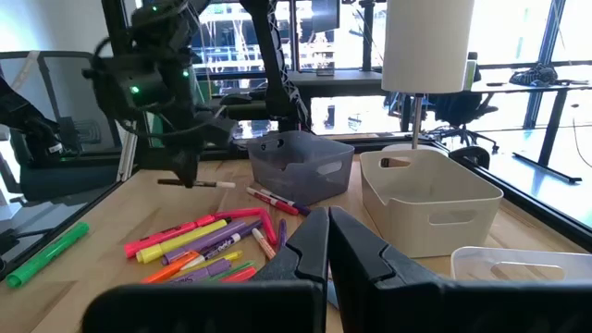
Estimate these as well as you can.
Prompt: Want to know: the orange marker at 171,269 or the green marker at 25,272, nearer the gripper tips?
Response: The orange marker

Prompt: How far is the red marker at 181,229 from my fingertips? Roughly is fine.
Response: 14 inches

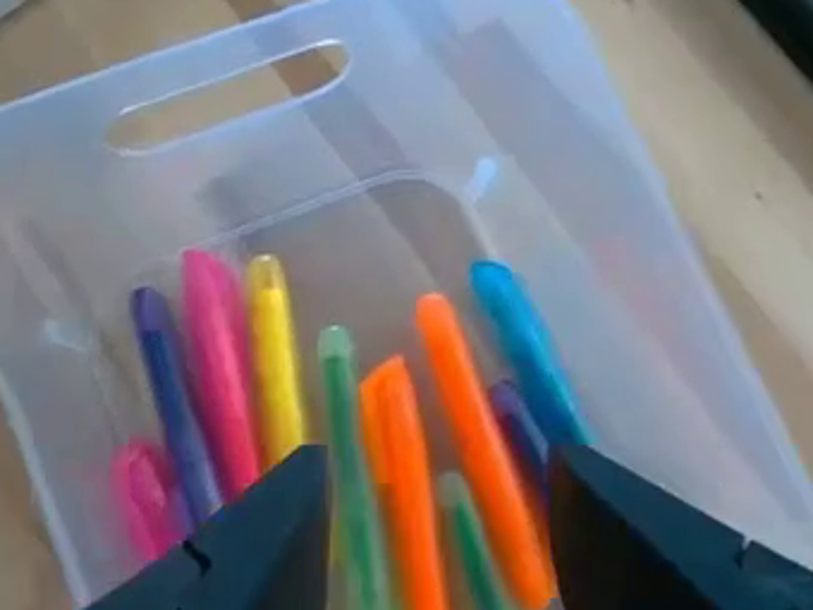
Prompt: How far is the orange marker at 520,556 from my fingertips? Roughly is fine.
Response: 4 inches

